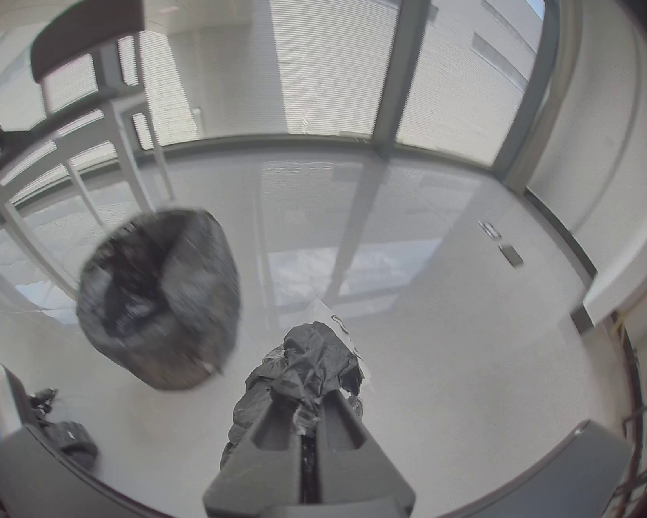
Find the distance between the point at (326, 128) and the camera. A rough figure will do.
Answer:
110 centimeters
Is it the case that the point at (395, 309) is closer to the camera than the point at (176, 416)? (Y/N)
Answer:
N
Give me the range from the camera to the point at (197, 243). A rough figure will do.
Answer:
25 centimeters
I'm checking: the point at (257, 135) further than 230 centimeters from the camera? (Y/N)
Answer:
N
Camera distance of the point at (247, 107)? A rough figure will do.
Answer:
88 centimeters
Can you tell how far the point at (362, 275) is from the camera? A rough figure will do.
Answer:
57 centimeters
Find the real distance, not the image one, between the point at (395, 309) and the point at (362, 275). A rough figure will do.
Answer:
13 centimeters
